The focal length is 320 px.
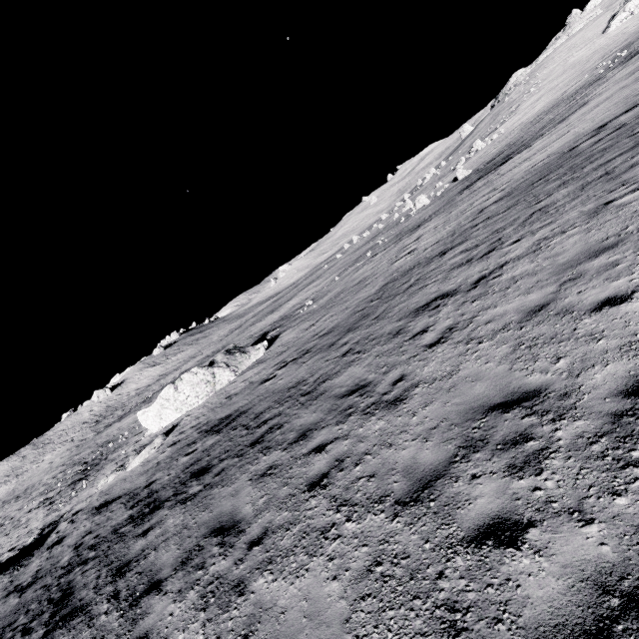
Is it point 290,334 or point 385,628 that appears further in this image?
point 290,334

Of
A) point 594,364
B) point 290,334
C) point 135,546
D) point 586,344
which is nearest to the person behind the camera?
point 594,364

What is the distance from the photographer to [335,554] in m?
4.20

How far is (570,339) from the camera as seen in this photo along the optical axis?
491cm

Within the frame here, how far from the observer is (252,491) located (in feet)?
22.9

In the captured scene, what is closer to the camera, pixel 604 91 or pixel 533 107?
pixel 604 91

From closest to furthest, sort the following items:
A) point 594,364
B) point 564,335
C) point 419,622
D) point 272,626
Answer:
point 419,622 → point 272,626 → point 594,364 → point 564,335

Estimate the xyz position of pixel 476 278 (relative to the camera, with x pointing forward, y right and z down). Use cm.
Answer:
(931, 458, -121)

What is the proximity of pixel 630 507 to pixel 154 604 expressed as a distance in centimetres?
718

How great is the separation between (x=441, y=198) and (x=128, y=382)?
7724cm

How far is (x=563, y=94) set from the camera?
40.0 meters

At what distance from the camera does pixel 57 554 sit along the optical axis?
38.2 feet

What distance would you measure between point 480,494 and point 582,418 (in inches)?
58.3

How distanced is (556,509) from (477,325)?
177 inches

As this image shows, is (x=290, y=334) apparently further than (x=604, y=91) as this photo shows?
No

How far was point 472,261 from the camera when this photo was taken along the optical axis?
10.7 meters

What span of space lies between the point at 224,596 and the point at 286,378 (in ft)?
29.2

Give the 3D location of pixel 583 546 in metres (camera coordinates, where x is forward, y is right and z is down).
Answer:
(2.71, 2.24, 1.93)

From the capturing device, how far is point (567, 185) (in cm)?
1098

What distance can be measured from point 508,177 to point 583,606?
22561 mm

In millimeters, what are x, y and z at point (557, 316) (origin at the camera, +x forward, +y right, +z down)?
(5590, 4166, -61)

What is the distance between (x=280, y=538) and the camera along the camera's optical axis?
5125mm

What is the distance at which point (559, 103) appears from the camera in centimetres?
3709
